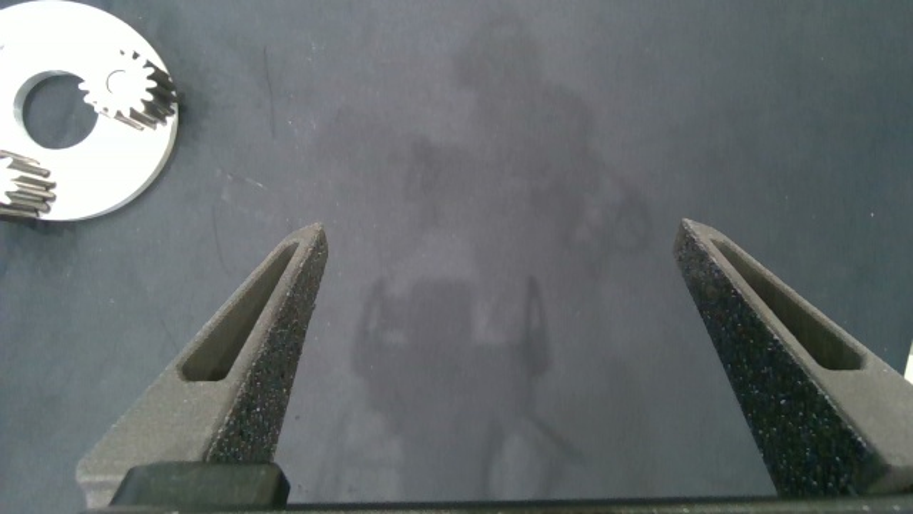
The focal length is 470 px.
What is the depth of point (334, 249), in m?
0.306
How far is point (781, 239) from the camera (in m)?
0.332
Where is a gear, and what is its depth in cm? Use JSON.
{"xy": [131, 94], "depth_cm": 28.9}
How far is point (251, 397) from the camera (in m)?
0.079
